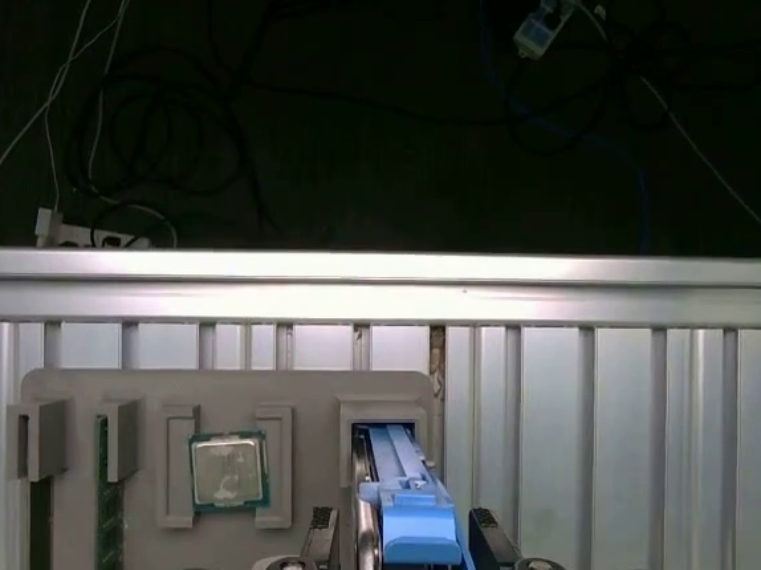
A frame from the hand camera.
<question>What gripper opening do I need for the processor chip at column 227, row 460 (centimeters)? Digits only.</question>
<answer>3.5</answer>
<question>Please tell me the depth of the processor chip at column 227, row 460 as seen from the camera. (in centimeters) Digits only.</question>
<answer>25.1</answer>
